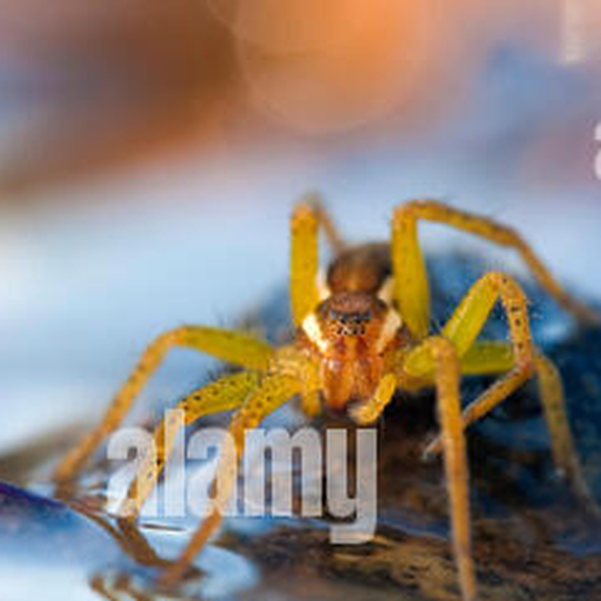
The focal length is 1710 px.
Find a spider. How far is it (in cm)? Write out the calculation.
Location: (365, 362)
Edges: (61, 462), (589, 312)
Apparent size = √((589 − 61)² + (462 − 312)²) = 549 px
True size ≈ 3.3 cm
Distance from the camera = focal length × true size ÷ apparent size = 1710 × 3.3 ÷ 549 = 10.3 cm
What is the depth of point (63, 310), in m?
0.13
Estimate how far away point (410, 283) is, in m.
0.11
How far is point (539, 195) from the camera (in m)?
0.13
